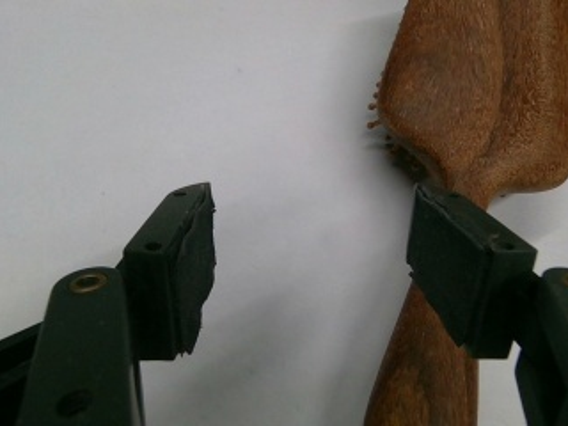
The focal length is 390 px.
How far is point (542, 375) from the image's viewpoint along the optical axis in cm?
6.5

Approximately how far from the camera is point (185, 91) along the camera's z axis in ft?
0.59

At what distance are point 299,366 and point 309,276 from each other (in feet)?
0.10

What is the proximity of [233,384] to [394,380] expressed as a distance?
49mm

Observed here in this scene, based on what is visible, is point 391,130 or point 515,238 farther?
point 391,130

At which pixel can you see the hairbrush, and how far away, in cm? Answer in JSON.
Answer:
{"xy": [480, 98], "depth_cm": 14.5}

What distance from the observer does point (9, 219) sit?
13.6 centimetres

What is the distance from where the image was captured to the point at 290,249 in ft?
0.48

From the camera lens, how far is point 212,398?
4.61 inches

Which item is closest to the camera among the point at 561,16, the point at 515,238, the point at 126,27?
the point at 515,238

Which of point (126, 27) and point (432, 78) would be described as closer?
point (432, 78)

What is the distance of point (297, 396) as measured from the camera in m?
0.12

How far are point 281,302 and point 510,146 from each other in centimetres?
10.1

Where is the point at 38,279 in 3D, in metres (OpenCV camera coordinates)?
(-0.081, 0.022, 0.127)

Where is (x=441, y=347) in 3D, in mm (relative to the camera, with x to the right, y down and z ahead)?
(45, 38, 109)

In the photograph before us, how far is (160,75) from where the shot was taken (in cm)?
18.3

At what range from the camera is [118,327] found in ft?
0.20

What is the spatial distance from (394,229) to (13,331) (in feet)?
0.45
